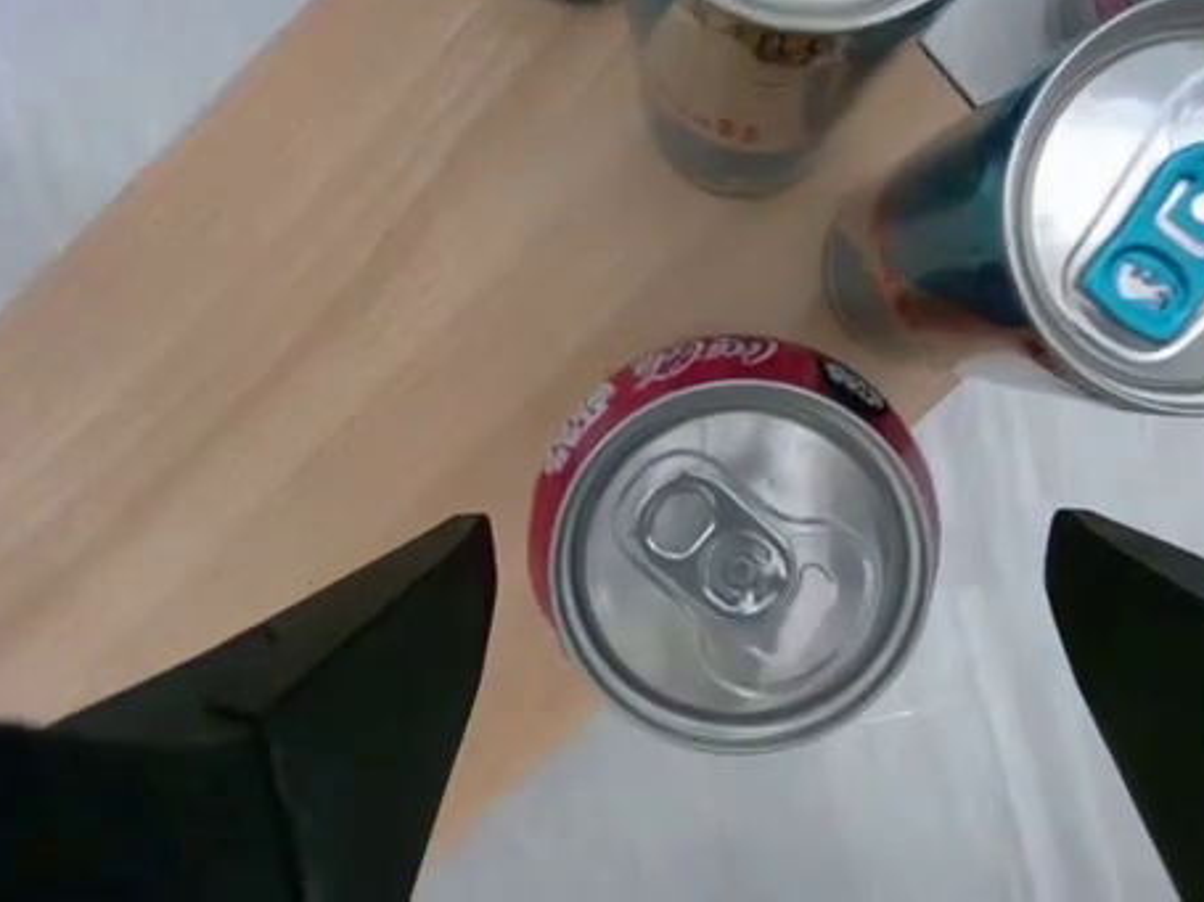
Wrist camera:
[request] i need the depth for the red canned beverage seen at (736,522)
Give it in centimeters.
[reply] approximately 12.2 centimeters
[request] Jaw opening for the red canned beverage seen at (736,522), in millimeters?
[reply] approximately 60 millimeters
